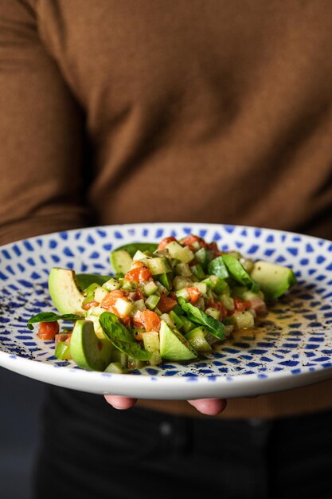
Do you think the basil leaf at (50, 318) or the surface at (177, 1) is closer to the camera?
basil leaf at (50, 318)

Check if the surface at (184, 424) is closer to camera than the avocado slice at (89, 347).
no

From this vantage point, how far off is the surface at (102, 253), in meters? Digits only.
1.018

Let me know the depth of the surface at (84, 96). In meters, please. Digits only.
1.095

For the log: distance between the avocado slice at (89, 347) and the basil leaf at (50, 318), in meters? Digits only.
0.065

